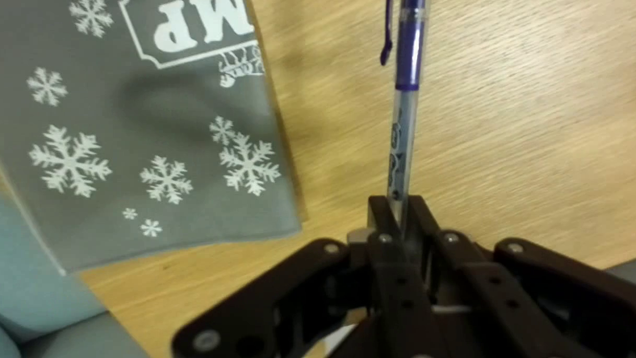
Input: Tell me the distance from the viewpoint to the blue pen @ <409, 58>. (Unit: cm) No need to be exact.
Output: 13 cm
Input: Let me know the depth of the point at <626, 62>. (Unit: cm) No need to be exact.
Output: 22 cm
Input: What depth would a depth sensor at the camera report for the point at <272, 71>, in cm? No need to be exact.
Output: 22 cm
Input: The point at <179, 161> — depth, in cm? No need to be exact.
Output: 24 cm
